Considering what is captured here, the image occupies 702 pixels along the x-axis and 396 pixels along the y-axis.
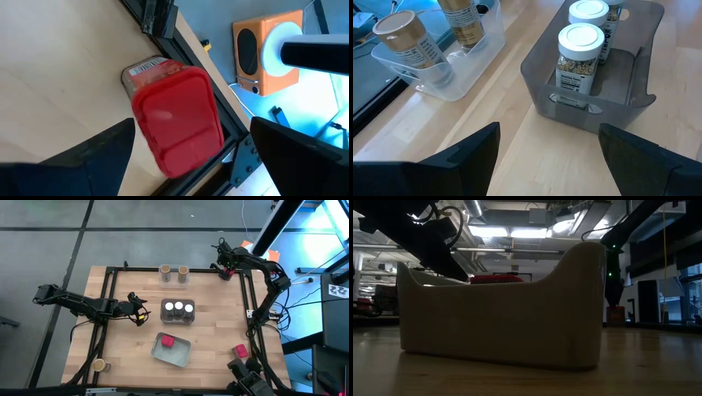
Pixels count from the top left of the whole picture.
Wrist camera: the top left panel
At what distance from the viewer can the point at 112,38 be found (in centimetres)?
15.2

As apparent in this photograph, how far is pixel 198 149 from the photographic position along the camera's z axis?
113 mm

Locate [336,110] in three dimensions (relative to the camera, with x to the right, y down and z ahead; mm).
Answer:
(1716, 134, 1845)

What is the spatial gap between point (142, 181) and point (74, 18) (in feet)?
0.596

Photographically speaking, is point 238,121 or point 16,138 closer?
point 16,138

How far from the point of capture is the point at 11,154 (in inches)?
5.99

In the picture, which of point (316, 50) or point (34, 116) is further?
point (316, 50)

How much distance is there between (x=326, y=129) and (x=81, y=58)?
8.026 ft

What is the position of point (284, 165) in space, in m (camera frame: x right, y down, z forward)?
(0.049, 0.030, 0.077)

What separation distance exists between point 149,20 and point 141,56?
0.038 meters

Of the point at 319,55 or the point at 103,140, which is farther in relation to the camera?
the point at 319,55

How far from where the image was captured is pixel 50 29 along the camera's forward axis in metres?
0.136

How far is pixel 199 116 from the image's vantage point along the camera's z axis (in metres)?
0.107

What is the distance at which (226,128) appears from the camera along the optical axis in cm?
20.3

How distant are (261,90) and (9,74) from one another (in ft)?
3.740

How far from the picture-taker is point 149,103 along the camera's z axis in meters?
0.094

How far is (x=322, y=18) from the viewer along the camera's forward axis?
138.6 centimetres
